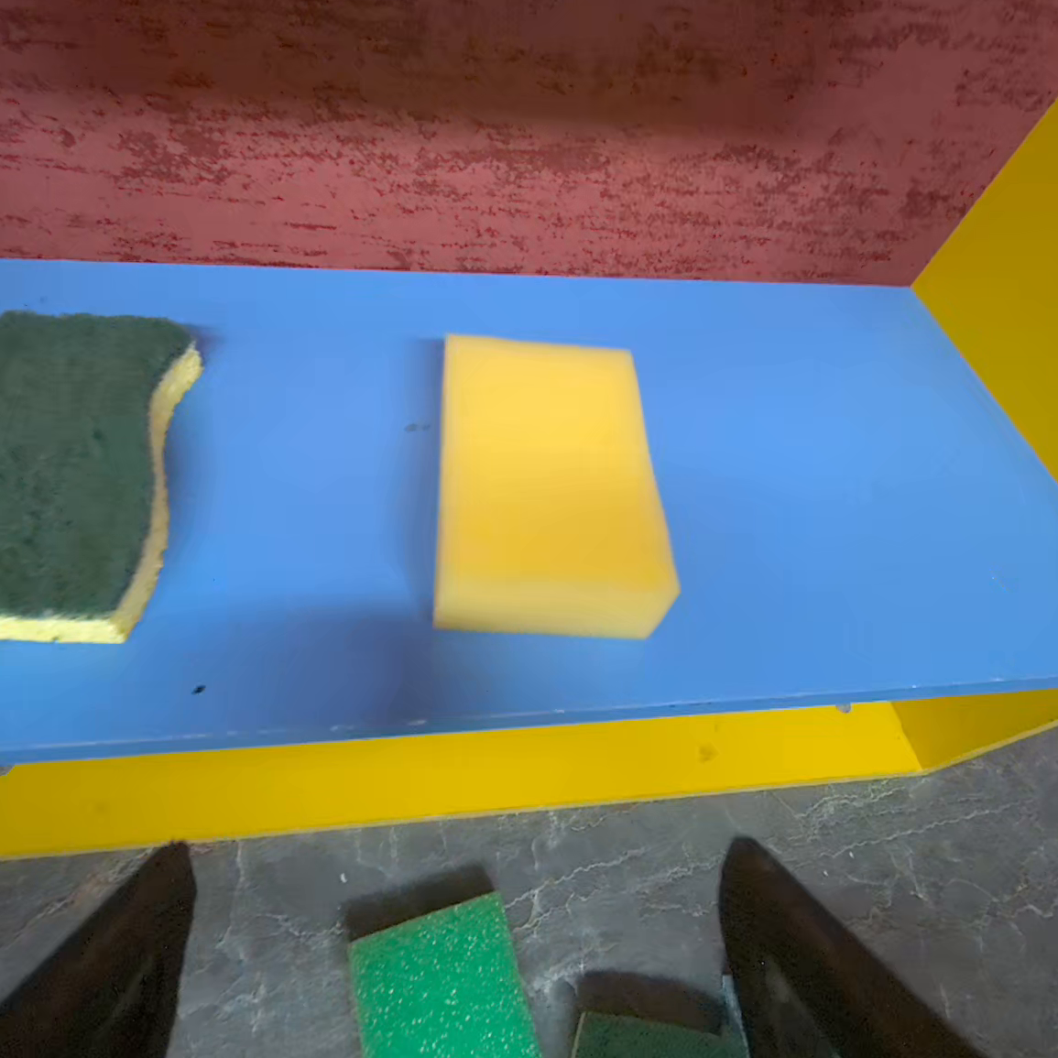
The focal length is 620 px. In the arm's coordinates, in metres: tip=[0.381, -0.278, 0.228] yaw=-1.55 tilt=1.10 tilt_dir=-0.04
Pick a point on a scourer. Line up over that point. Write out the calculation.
Scourer: pixel (446, 1020)
Where the gripper would land: (397, 960)
Error right in the image ~ 0.021 m
Error up in the image ~ -0.018 m
Image right, in the arm's axes = (cos(yaw), sin(yaw)) = (cos(-1.55), sin(-1.55)) = (0.021, -1.000)
Image up, in the arm's axes = (-sin(yaw), cos(yaw)) = (1.000, 0.021)
Move = error right * image right + error up * image up = 0.021 * (0.021, -1.000) + (-0.018) * (1.000, 0.021) = (-0.018, -0.021) m
Target = tip + move = (0.381, -0.278) + (-0.018, -0.021) = (0.363, -0.299) m
Length of the move = sqrt((-0.018)**2 + (-0.021)**2) = 0.028 m
Lined up before the move (within 0.02 m)? 0.028 >= 0.02, so no
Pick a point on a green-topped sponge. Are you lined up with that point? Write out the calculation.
Green-topped sponge: pixel (25, 543)
Where the gripper would land: (397, 960)
Error right in the image ~ -0.113 m
Error up in the image ~ 0.085 m
Image right, in the arm's axes = (cos(yaw), sin(yaw)) = (cos(-1.55), sin(-1.55)) = (0.021, -1.000)
Image up, in the arm's axes = (-sin(yaw), cos(yaw)) = (1.000, 0.021)
Move = error right * image right + error up * image up = -0.113 * (0.021, -1.000) + 0.085 * (1.000, 0.021) = (0.083, 0.115) m
Target = tip + move = (0.381, -0.278) + (0.083, 0.115) = (0.464, -0.163) m
Length of the move = sqrt(0.083**2 + 0.115**2) = 0.142 m
Lined up (within 0.02 m)? 0.142 >= 0.02, so no
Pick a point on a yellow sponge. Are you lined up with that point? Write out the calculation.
Yellow sponge: pixel (550, 517)
Where the gripper would land: (397, 960)
Error right in the image ~ 0.036 m
Error up in the image ~ 0.097 m
Image right, in the arm's axes = (cos(yaw), sin(yaw)) = (cos(-1.55), sin(-1.55)) = (0.021, -1.000)
Image up, in the arm's axes = (-sin(yaw), cos(yaw)) = (1.000, 0.021)
Move = error right * image right + error up * image up = 0.036 * (0.021, -1.000) + 0.097 * (1.000, 0.021) = (0.098, -0.034) m
Target = tip + move = (0.381, -0.278) + (0.098, -0.034) = (0.479, -0.312) m
Length of the move = sqrt(0.098**2 + (-0.034)**2) = 0.104 m
Lined up (within 0.02 m)? 0.104 >= 0.02, so no
